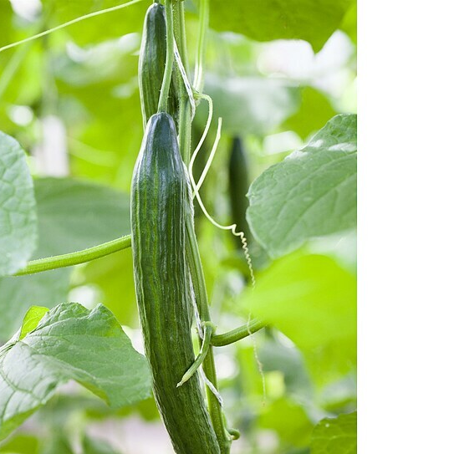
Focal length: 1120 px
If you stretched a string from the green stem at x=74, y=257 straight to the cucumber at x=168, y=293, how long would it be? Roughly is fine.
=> About 6 in.
